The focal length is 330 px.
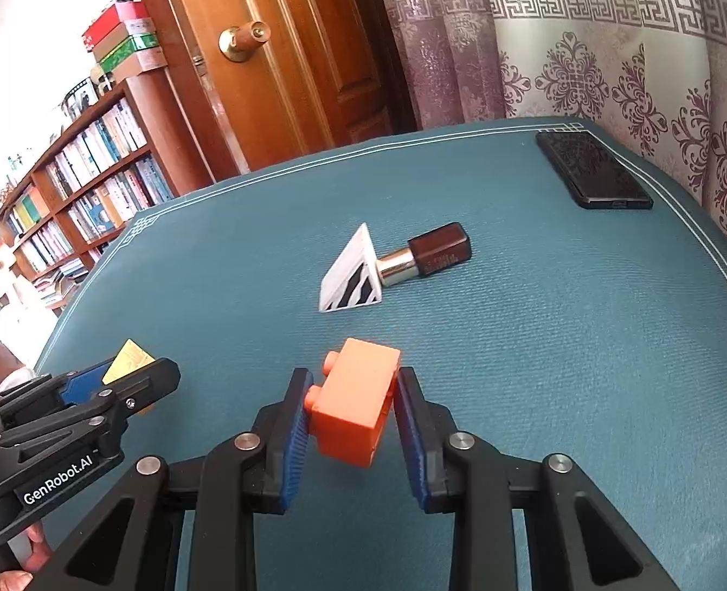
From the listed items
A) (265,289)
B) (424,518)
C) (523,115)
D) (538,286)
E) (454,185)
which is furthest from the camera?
(523,115)

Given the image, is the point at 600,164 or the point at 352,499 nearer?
the point at 352,499

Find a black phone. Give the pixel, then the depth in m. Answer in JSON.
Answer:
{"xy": [592, 178], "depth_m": 0.230}

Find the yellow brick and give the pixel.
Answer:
(128, 362)

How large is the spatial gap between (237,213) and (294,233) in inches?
4.56

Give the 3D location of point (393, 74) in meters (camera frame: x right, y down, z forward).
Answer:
(0.084, -0.580, 0.726)

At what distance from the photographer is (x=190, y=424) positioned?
6.22 inches

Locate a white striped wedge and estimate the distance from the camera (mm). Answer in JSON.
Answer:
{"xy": [351, 281], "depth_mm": 188}

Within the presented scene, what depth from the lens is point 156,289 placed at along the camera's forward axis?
27.4 cm

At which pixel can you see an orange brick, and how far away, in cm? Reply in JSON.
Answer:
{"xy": [356, 408], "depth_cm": 9.6}

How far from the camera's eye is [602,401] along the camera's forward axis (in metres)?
0.119

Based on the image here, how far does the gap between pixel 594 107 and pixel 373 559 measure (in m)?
0.535

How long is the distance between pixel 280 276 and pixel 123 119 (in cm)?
111.7

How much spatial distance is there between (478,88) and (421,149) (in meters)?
0.190

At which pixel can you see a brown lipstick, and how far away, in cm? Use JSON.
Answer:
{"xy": [432, 254], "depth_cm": 19.4}

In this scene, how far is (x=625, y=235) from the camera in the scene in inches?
7.30

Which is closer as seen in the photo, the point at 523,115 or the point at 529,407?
the point at 529,407

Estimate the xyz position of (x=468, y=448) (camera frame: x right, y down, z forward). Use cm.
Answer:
(2.6, 3.8, 7.3)

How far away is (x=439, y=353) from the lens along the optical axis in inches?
6.26

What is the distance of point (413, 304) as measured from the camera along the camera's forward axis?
7.44 inches

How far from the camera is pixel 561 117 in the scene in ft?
1.145

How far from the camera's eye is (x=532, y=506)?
6.2cm
